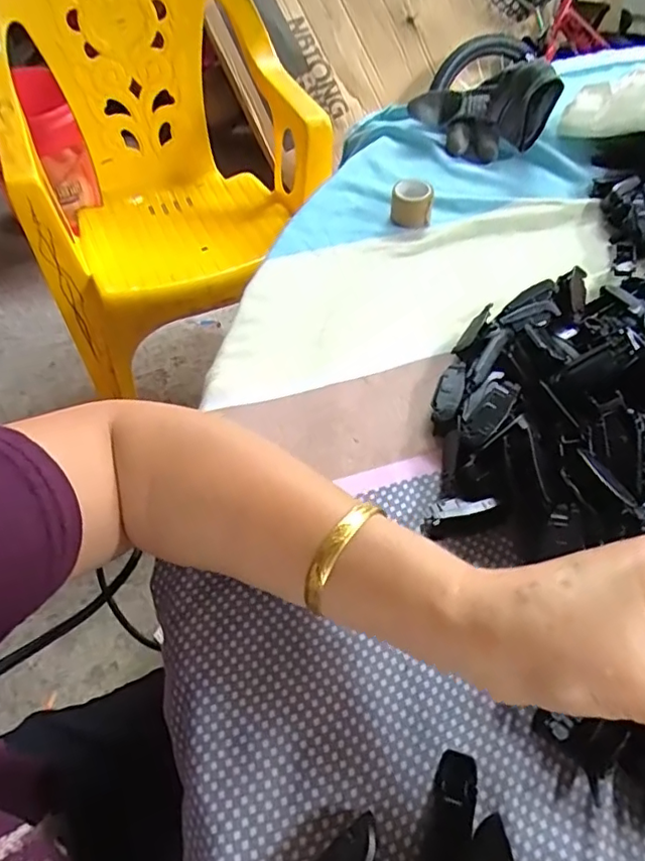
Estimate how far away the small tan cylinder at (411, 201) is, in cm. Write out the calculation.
Opposite edges: (411, 179), (411, 229)
True span ≈ 4.1 cm
Span in the image = 229 - 179 = 50 px
Focal length ≈ 590 px
Depth = focal length × true span / span in the image = 590 × 4.1 / 50 = 48.4 cm
